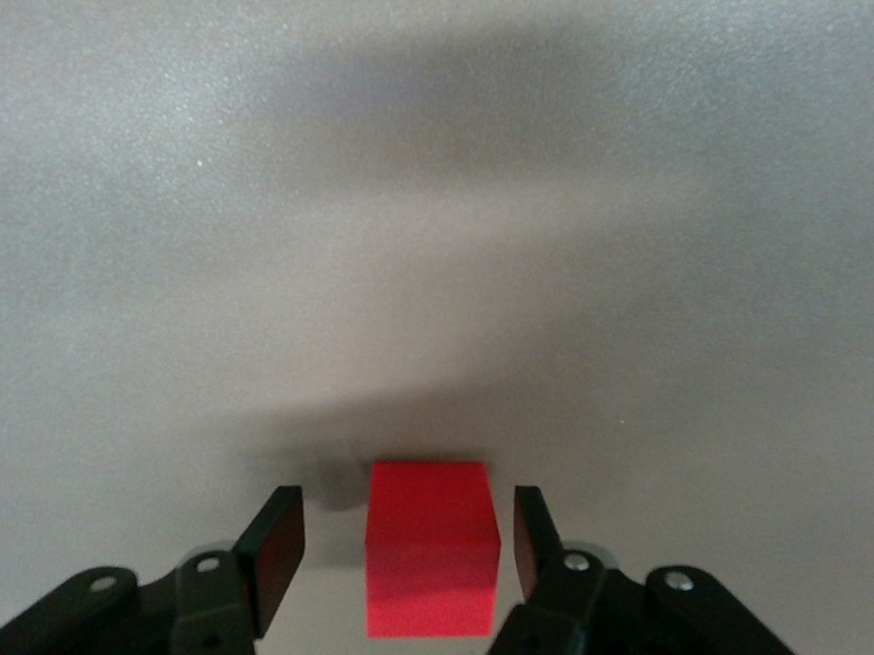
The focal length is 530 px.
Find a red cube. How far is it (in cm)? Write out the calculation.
Location: (432, 542)
Endpoints: (366, 549), (499, 549)
Size in the image = 499 − 366 = 133 px
Real size ≈ 3.4 cm
Depth = focal length × real size / size in the image = 530 × 3.4 / 133 = 13.5 cm
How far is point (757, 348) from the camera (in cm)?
15.3
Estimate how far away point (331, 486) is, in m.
0.17
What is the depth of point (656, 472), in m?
0.17
